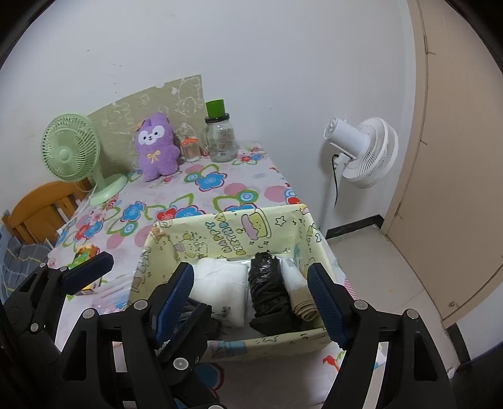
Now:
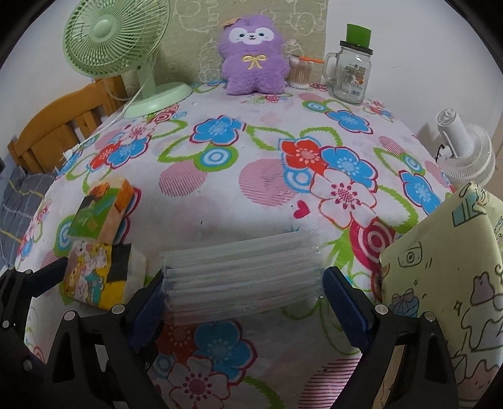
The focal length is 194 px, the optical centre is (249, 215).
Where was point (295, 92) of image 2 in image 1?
[186, 166]
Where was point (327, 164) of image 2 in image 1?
hidden
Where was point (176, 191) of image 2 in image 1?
[112, 247]
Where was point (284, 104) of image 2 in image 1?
[173, 182]
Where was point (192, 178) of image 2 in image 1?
[118, 240]
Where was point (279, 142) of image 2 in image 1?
[156, 214]
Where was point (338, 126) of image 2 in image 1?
[197, 190]
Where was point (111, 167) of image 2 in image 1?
[86, 239]
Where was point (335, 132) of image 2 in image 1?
[192, 196]
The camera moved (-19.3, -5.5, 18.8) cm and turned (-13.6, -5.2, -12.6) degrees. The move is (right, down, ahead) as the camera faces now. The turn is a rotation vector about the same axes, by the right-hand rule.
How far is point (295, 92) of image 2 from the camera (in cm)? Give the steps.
In image 1: (186, 166)
Lens distortion: too large to triangulate
Depth by eye: about 34.1 cm
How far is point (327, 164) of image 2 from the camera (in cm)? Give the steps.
In image 1: hidden, so can't triangulate
Depth by eye: about 19.4 cm
